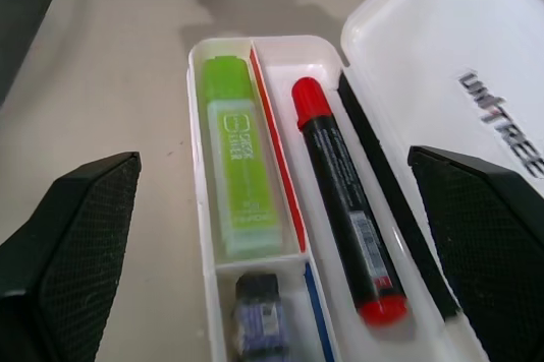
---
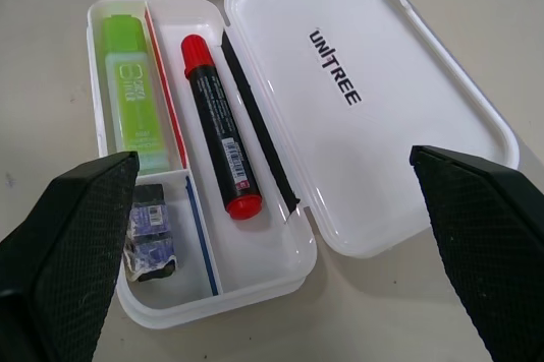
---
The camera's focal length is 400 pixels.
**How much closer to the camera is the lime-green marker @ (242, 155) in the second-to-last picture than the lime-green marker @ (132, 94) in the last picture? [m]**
0.036 meters

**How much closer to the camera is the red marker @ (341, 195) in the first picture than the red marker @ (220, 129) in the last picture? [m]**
0.044 meters

